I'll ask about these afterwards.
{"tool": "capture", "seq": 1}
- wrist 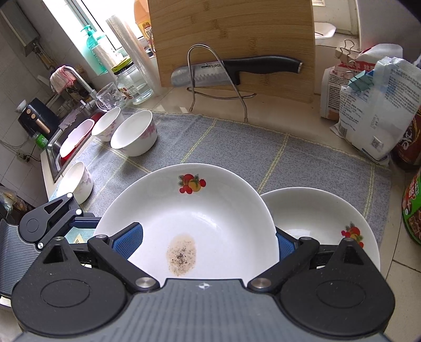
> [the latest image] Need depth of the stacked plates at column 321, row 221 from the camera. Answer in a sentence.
That's 0.186 meters.
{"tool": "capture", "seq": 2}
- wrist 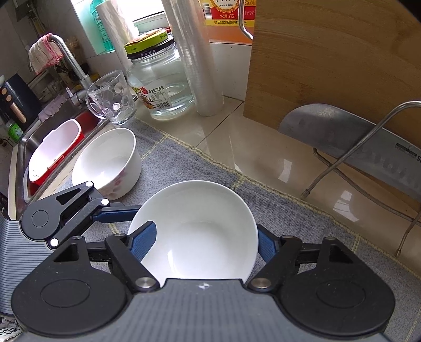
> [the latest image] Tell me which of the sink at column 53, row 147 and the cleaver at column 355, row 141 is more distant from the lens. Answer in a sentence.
I'd go with the sink.
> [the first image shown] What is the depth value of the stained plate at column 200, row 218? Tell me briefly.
Estimated at 0.162 meters.
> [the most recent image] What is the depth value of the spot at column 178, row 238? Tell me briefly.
About 0.156 meters.
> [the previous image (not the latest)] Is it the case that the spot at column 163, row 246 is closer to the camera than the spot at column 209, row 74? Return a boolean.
true
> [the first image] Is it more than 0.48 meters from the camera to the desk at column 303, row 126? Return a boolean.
false
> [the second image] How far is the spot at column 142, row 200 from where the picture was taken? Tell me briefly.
Close to 0.238 meters.
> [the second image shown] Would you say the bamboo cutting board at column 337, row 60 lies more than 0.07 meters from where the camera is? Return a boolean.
true
